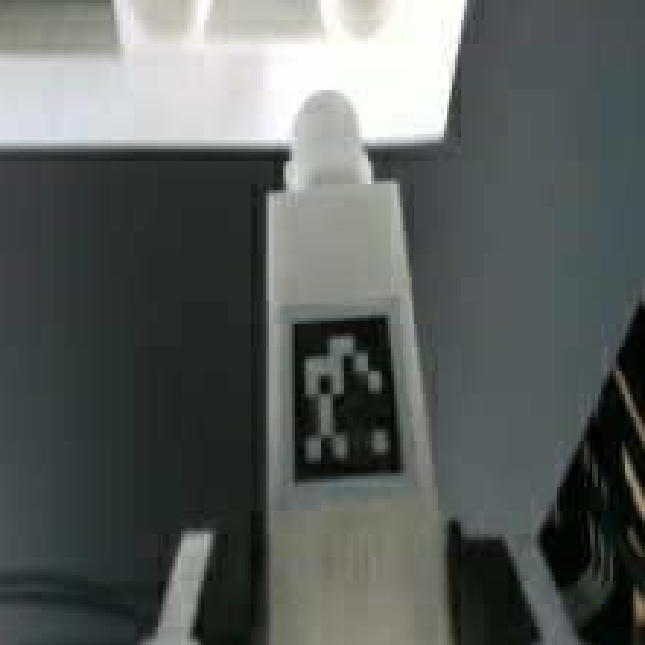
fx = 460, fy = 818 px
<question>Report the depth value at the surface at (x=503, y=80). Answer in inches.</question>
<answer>About 8.3 inches</answer>
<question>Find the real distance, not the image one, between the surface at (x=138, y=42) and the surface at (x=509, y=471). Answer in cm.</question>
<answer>About 28.4 centimeters</answer>
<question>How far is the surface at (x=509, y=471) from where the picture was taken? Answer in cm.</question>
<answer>About 33.0 centimeters</answer>
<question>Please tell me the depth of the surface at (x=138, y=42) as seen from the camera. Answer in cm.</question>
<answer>About 16.2 centimeters</answer>
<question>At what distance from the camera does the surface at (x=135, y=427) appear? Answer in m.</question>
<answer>About 0.274 meters</answer>
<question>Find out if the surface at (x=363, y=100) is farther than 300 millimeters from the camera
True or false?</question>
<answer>False</answer>
